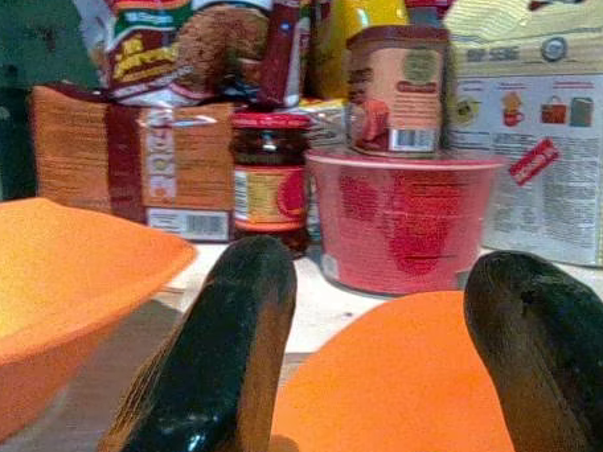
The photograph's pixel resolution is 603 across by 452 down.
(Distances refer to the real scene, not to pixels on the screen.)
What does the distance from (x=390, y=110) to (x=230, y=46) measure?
0.498ft

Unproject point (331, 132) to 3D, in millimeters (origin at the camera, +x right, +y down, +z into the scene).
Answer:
(25, -75, 434)

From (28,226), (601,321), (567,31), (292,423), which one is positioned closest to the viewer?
(601,321)

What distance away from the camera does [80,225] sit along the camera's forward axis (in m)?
0.273

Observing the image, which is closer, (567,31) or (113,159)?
(567,31)

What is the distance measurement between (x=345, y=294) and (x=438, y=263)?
60mm

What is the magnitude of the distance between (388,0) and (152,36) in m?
0.186

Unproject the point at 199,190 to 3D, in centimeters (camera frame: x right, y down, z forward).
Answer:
(-8.1, -2.8, 44.0)

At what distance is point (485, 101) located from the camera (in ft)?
1.324

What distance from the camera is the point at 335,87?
47.4cm

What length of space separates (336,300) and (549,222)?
182 millimetres

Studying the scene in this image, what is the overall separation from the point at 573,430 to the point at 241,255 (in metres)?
0.055

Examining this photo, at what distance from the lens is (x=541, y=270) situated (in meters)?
0.083

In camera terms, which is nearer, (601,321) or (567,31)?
(601,321)

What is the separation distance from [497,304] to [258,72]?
36.5cm

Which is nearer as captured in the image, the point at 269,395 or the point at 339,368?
the point at 269,395

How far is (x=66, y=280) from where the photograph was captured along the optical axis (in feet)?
0.844

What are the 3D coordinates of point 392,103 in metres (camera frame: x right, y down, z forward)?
(0.057, -0.076, 0.332)

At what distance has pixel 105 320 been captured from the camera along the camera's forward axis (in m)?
0.150

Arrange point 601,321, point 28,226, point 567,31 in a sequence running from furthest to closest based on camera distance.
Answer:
point 567,31 > point 28,226 > point 601,321

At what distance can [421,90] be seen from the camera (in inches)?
13.03

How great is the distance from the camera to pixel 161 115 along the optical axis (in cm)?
42.5

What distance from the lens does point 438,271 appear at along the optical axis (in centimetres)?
32.1
